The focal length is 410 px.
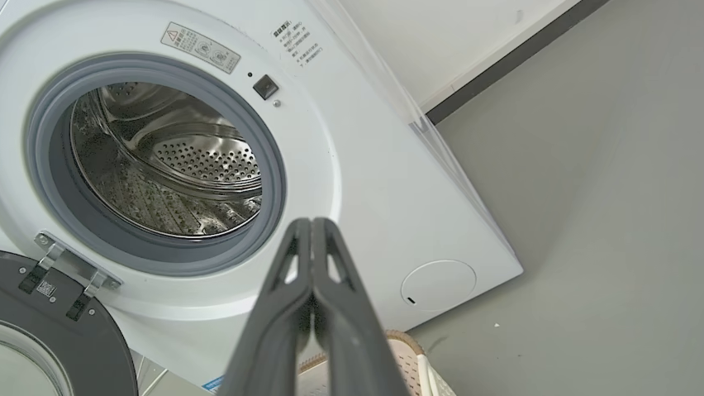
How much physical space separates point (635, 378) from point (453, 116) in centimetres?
75.9

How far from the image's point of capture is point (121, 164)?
0.845m

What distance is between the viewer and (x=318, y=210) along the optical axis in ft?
1.839

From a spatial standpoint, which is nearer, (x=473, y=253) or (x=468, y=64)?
(x=473, y=253)

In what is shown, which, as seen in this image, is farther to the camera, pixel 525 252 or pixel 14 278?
pixel 525 252

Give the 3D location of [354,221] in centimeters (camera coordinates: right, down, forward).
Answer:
(0.1, 3.2, 55.8)

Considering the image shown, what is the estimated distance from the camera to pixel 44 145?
48.5cm

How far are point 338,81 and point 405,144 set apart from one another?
0.368 feet

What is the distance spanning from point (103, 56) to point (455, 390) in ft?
2.130

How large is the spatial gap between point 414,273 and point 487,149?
1.438 feet

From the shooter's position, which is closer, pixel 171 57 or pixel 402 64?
pixel 171 57

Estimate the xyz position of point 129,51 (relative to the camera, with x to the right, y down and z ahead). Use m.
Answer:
(-0.248, -0.164, 0.433)

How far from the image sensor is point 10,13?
380 millimetres

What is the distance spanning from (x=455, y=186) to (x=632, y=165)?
1.122 feet

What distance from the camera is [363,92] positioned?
1.499 feet

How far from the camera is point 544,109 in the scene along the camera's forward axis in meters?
0.910

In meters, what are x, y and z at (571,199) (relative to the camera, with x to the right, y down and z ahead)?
(0.362, 0.003, 0.719)

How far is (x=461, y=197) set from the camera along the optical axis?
1.815 feet

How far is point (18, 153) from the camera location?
48.7 centimetres

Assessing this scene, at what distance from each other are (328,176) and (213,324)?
33.8 cm

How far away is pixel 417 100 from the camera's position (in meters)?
1.105

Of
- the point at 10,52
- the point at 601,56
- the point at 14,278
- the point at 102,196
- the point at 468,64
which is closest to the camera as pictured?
the point at 10,52

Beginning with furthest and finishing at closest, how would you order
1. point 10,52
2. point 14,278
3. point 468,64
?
point 468,64 > point 14,278 > point 10,52
